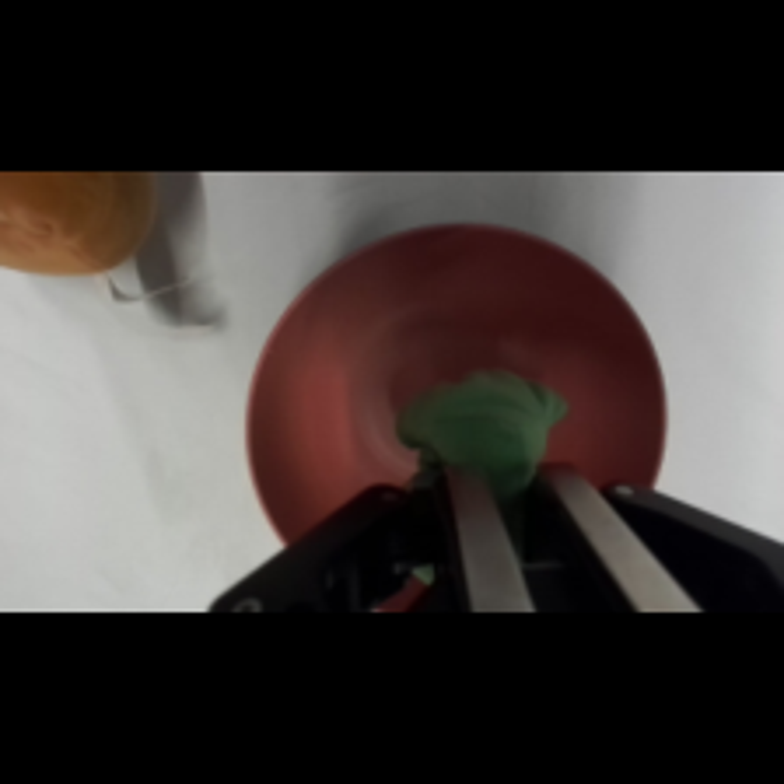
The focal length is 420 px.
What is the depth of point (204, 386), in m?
0.228
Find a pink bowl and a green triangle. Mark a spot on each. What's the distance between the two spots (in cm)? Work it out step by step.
Pink bowl: pixel (351, 358), depth ≈ 21.2 cm
Green triangle: pixel (488, 421), depth ≈ 13.0 cm
Gap across the image ≈ 5.7 cm
Depth gap = 21.2 - 13.0 = 8.2 cm
Straight-line distance = √(gap across the image² + depth gap²) = √(5.7² + 8.2²) = 10.0 cm
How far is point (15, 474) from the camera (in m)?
0.239
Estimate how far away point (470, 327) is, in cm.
21.3
